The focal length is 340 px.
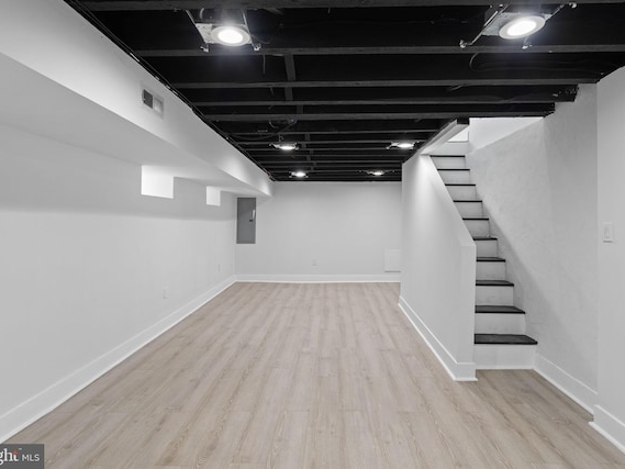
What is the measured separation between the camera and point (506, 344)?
3.00 metres

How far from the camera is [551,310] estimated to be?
110 inches

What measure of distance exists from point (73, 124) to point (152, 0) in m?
0.98

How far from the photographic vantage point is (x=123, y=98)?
1.86 metres

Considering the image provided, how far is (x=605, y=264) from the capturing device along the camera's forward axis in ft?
6.76

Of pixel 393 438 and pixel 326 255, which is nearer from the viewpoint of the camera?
pixel 393 438

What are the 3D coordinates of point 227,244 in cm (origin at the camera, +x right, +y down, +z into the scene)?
(-176, 21, 712)

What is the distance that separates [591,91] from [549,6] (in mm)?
1309

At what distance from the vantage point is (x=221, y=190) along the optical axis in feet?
21.1

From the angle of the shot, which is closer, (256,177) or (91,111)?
(91,111)

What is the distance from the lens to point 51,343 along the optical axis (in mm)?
2390

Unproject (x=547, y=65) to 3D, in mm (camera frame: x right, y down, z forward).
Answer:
(1489, -1070, 2106)

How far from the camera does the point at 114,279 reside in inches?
125

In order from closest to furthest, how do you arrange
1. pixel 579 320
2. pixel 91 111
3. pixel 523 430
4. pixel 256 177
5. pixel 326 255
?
1. pixel 91 111
2. pixel 523 430
3. pixel 579 320
4. pixel 256 177
5. pixel 326 255

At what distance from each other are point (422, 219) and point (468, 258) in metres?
1.42

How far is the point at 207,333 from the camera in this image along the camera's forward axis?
4032 mm

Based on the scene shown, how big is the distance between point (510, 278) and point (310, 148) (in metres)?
2.72

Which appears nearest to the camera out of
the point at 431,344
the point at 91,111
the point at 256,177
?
the point at 91,111

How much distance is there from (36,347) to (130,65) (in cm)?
191

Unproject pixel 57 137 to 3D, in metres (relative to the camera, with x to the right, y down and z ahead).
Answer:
(-1.73, -0.66, 2.34)

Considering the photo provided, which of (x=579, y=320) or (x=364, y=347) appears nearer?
(x=579, y=320)

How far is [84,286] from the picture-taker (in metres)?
2.74

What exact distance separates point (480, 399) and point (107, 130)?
10.4 ft
